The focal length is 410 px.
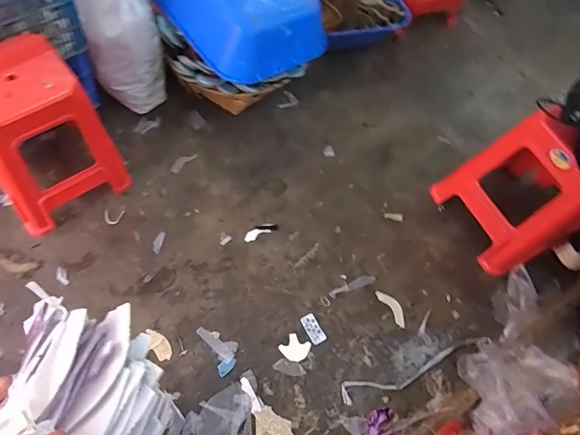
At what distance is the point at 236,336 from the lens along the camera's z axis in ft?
4.20

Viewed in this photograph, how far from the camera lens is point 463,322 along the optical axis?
1456 millimetres

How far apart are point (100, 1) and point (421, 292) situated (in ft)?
4.75

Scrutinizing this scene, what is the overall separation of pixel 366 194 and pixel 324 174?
180 mm

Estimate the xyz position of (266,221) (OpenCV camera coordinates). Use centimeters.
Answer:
(-9.3, 1.5, 150.1)

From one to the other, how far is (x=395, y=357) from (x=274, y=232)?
0.57 m

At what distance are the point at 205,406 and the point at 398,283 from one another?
2.497ft

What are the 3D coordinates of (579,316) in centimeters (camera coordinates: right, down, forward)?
(88.9, 31.2, 143.0)

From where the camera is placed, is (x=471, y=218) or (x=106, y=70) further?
(x=471, y=218)

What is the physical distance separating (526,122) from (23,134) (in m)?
1.46

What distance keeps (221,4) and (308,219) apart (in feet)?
2.83

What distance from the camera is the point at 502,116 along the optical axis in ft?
6.46

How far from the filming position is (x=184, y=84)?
1.50m

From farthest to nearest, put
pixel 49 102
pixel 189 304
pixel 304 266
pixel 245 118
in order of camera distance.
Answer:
pixel 245 118 → pixel 304 266 → pixel 189 304 → pixel 49 102

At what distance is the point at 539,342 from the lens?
143.0 cm

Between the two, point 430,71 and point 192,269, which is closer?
point 192,269

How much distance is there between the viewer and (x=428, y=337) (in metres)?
1.42

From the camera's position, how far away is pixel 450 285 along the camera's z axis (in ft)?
4.96

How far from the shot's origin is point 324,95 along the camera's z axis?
178.4cm

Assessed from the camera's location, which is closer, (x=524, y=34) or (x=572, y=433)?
(x=572, y=433)

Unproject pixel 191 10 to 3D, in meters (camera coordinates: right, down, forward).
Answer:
(-0.373, -0.773, 1.480)

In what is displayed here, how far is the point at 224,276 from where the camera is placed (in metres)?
1.37

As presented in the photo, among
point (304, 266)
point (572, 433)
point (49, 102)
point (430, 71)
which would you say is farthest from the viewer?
point (430, 71)
